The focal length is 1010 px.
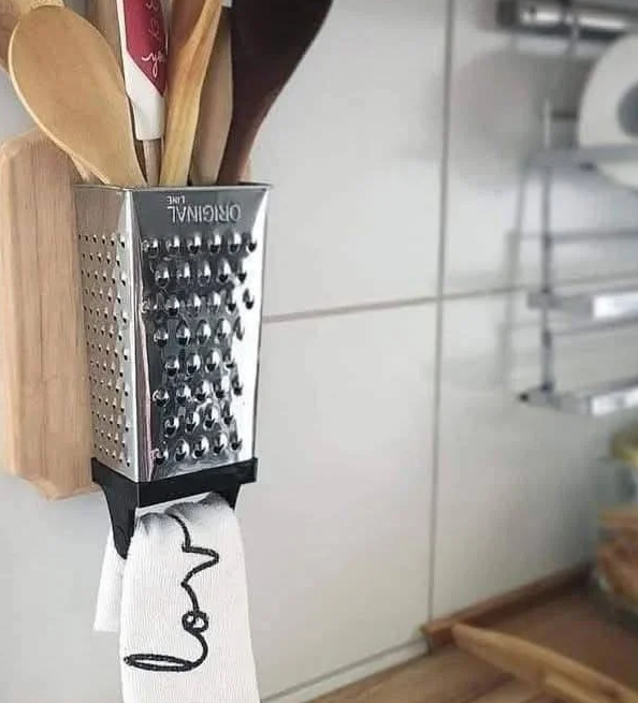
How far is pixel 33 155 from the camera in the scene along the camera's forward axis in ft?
1.99

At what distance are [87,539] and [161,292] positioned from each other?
0.22m

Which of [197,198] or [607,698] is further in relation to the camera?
[607,698]

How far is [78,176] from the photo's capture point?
625mm

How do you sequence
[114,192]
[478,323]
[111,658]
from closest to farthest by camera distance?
[114,192]
[111,658]
[478,323]

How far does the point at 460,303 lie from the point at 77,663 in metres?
0.45

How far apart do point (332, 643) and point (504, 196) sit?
1.41 ft

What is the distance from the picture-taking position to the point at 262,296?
67cm

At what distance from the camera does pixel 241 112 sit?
2.08 ft

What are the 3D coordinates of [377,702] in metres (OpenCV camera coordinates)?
(0.05, 0.30, 0.87)

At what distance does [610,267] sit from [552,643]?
382 mm

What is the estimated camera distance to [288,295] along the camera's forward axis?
0.78 m

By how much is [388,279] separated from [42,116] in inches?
14.5

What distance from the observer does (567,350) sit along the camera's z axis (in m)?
1.03

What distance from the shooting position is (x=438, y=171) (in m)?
0.88

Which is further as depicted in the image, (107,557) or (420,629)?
(420,629)

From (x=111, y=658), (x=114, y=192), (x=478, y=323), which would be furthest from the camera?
(x=478, y=323)

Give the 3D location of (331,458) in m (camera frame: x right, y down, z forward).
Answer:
(0.01, 0.09, 0.84)

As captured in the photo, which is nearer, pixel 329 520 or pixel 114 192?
pixel 114 192

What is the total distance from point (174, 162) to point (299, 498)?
320 millimetres

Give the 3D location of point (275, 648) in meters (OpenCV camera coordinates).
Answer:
(-0.04, 0.24, 0.84)

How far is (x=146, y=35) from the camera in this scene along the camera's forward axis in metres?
0.61

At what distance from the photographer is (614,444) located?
1018 millimetres
